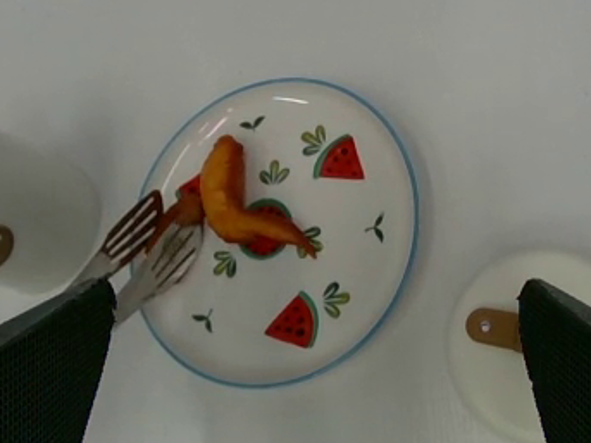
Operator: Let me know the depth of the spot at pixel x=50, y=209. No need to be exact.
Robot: It's 0.47 metres away.
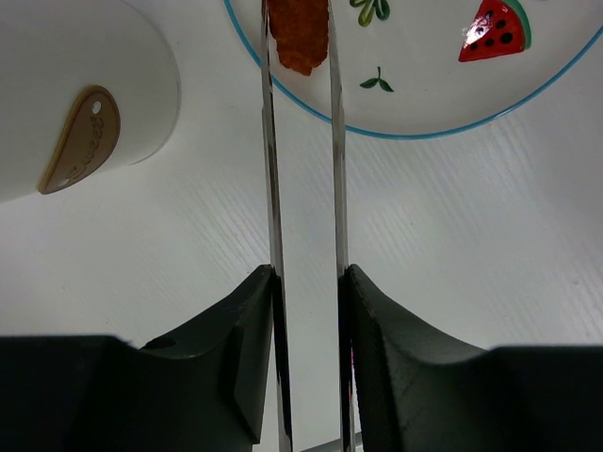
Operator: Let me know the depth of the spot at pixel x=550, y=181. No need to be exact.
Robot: It's 0.22 metres away.
